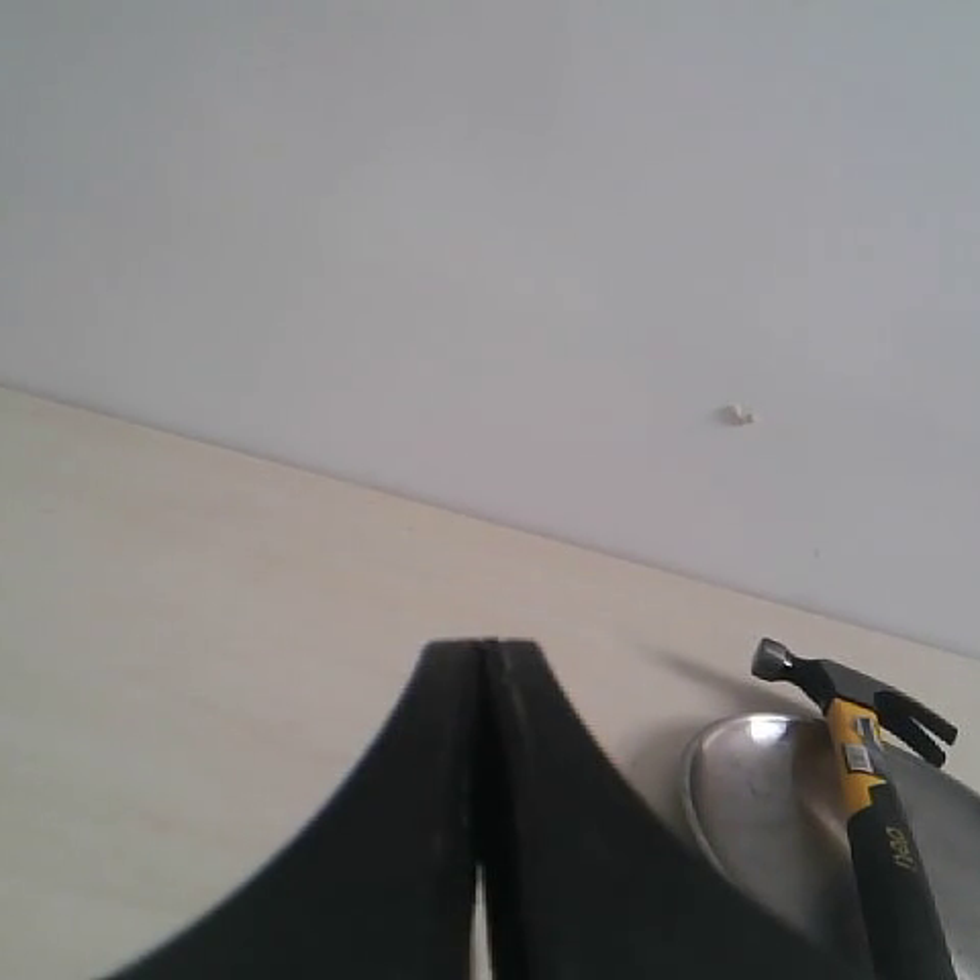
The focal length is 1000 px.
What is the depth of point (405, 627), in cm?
56.5
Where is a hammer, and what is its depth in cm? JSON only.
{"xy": [860, 705], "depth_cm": 54.2}
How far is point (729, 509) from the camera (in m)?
0.699
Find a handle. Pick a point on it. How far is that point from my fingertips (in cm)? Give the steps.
Where the fingertips would meet: pixel (492, 712), depth ≈ 12.0 cm
Handle: pixel (905, 934), depth ≈ 38.4 cm
Ahead = object depth - fingertip depth = 38.4 - 12.0 = 26.4 cm
Right of the fingertips ≈ 16.0 cm
Down from the fingertips ≈ 15.3 cm
Distance = √(ahead² + right² + down²) = √(26.4² + 16.0² + 15.3²) = 34.5 cm
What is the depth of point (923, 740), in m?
0.553
